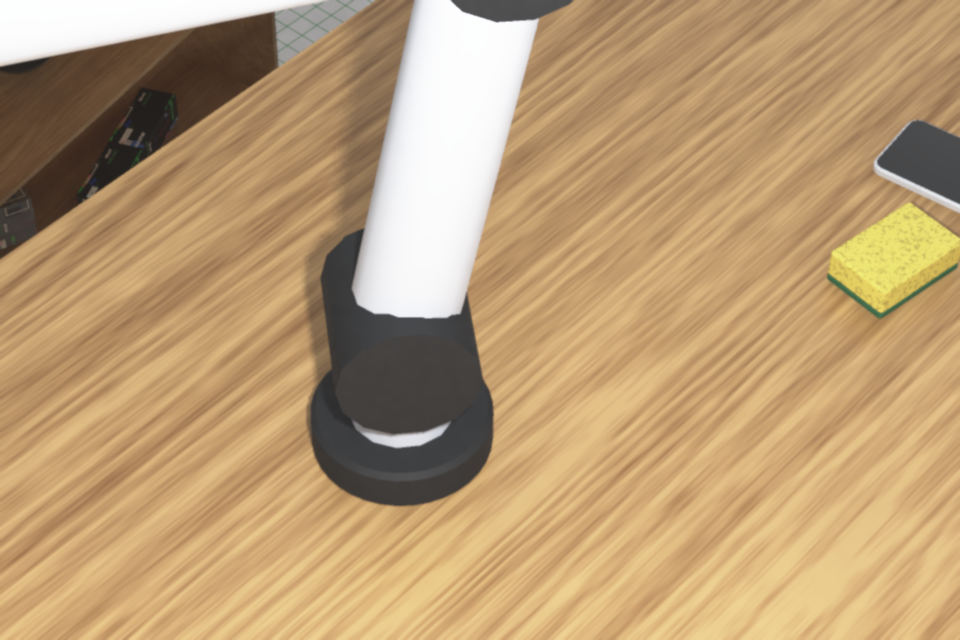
Input: Find the depth of the sponge located at (x=894, y=260). (in m) Use a full sentence.
Output: The sponge located at (x=894, y=260) sits 1.77 m from the camera.
Input: Which one is closer to the lens, pixel (x=532, y=91) or pixel (x=625, y=445), in this image? Use a full sentence.
Output: Checking pixel (x=532, y=91) against pixel (x=625, y=445), the one with less depth is pixel (x=625, y=445).
Input: How far from the camera would you say pixel (x=196, y=489) is (m)? Use a full sentence.
Output: Judging by eye, pixel (x=196, y=489) is 1.65 m from the camera.
Input: What depth would a depth sensor at the camera report for pixel (x=913, y=266) (m)? Use a full sentence.
Output: From the viewpoint of this photo, pixel (x=913, y=266) is 1.76 m away.
Input: What's the distance to pixel (x=427, y=263) from the camera position (m)? Use a full sentence.
Output: The distance from the camera to pixel (x=427, y=263) comes out to 1.50 m.
Input: For this image, determine the depth of pixel (x=487, y=448). (in m) Use a full sentence.
Output: The image puts pixel (x=487, y=448) at a depth of 1.65 m.
Input: Say the depth of pixel (x=15, y=397). (in m) Use a full sentence.
Output: The image puts pixel (x=15, y=397) at a depth of 1.70 m.
